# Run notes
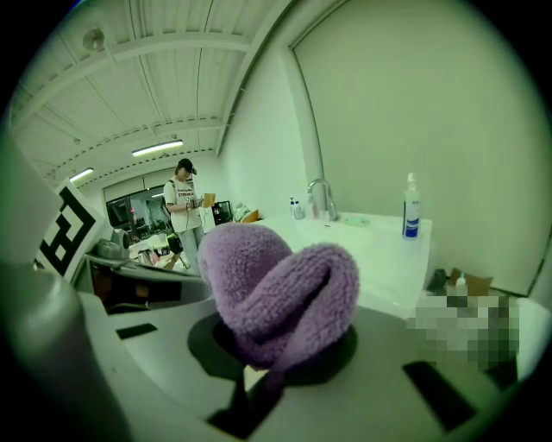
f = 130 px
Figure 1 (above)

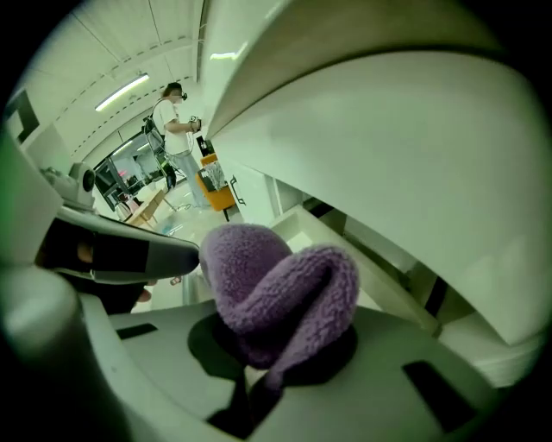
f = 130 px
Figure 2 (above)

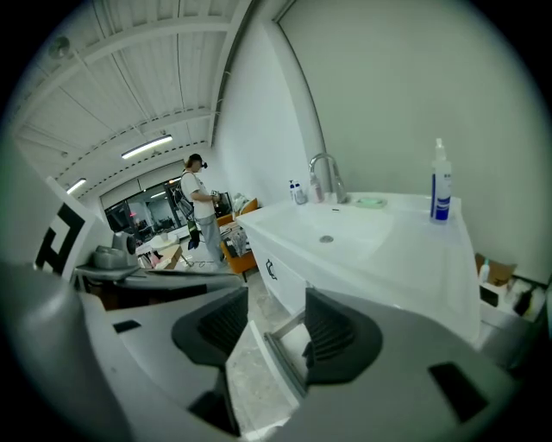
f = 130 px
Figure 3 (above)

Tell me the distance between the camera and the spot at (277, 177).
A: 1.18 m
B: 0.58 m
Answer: A
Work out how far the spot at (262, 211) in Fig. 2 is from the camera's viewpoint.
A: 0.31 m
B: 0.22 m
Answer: A
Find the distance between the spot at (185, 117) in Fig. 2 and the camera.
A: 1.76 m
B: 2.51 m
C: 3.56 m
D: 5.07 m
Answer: B
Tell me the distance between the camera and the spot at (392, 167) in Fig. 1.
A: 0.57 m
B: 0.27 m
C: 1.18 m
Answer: A
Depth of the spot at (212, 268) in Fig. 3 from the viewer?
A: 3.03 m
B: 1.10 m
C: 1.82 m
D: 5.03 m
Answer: C
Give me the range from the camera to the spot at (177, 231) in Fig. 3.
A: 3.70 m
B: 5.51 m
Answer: A
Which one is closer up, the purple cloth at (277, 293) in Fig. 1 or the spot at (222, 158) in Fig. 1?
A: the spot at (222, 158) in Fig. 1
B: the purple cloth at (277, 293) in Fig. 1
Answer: B
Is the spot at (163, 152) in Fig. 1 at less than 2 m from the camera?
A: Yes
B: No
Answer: B
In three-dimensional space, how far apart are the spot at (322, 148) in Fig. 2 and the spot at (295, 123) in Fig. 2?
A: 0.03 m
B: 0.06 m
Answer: A
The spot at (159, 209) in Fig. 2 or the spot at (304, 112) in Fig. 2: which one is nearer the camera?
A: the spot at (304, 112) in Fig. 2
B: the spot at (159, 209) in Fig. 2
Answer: A
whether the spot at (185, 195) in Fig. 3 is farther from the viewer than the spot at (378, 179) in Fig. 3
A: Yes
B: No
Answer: A
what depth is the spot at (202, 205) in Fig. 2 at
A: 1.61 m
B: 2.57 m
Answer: A
